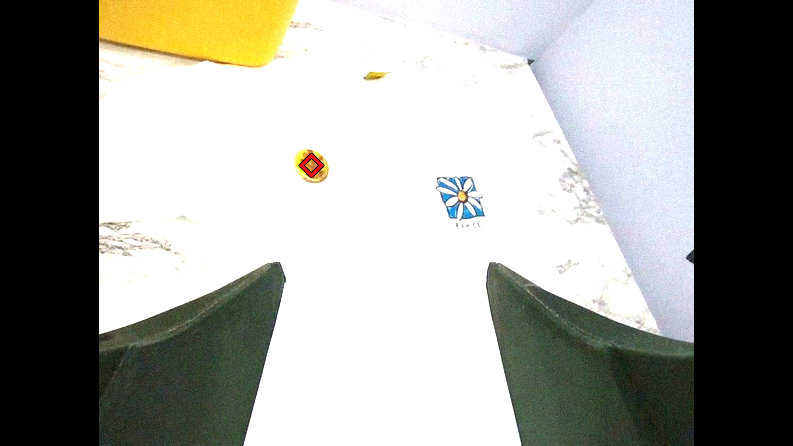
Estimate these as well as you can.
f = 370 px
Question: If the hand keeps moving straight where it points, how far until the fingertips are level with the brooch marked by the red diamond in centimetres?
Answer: 25.1

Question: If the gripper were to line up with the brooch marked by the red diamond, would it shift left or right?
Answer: left

